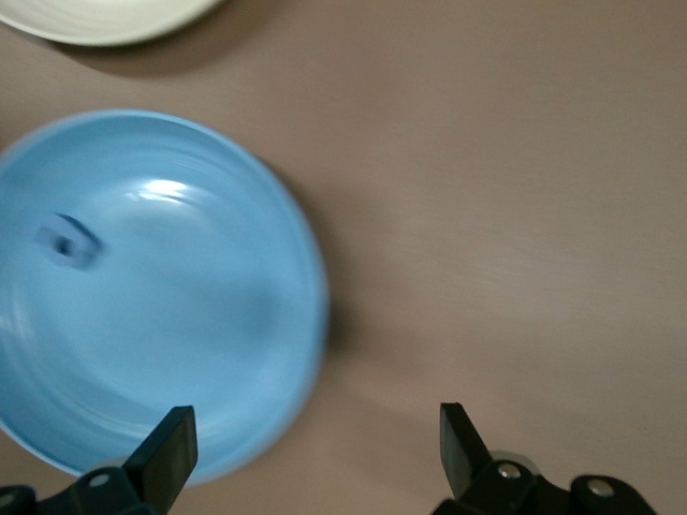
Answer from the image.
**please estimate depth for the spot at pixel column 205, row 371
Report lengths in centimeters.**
23.6 centimeters

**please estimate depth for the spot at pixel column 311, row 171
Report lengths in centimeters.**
23.2 centimeters

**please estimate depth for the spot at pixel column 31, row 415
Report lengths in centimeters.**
23.0 centimeters

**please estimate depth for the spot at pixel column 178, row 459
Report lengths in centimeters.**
13.3 centimeters

